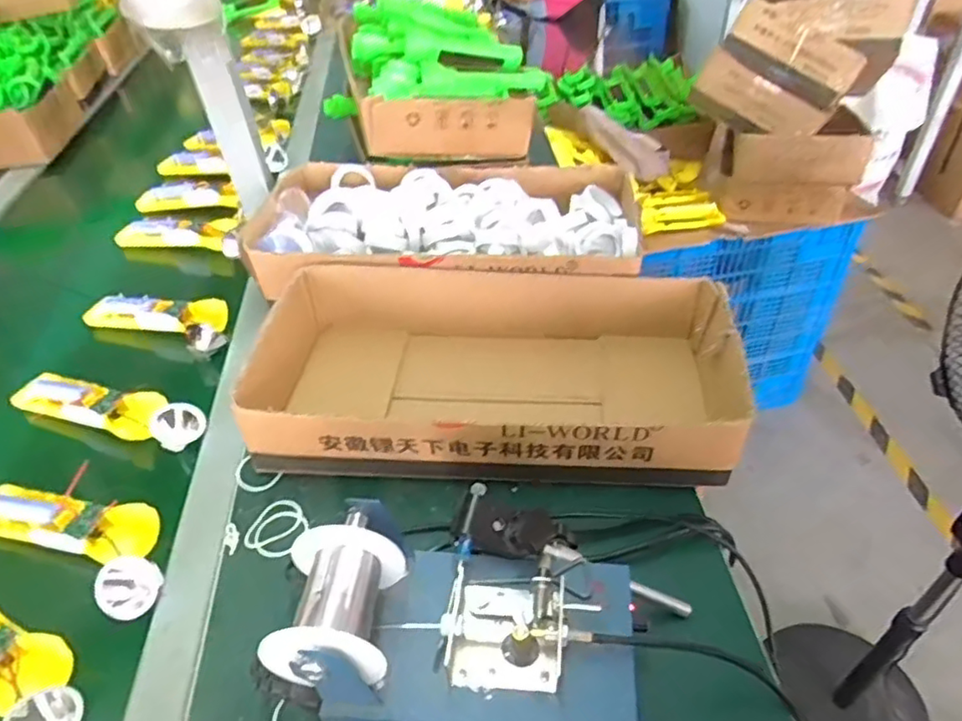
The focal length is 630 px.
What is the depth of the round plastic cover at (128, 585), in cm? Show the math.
Edge pixels: (93, 587), (162, 587)
Real size ≈ 5.2 cm
Size in pixels = 162 - 93 = 69 px
Distance from the camera = focal length * real size / size in pixels = 630 * 5.2 / 69 = 47.5 cm
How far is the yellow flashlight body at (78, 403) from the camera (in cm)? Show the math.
Edge pixels: (13, 394), (152, 418)
Real size ≈ 13.7 cm
Size in pixels = sqrt((152 - 13)^2 + (418 - 394)^2) = 141 px
Distance from the camera = focal length * real size / size in pixels = 630 * 13.7 / 141 = 61.2 cm
